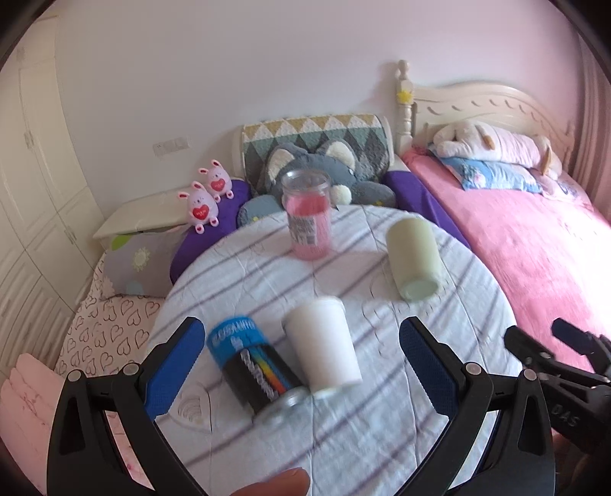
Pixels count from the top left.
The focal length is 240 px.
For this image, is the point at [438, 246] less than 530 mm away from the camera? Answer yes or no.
Yes.
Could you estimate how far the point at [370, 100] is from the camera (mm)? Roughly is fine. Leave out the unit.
992
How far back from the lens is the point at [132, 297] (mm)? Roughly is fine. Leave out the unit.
937
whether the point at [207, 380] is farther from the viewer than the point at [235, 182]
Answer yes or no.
No.
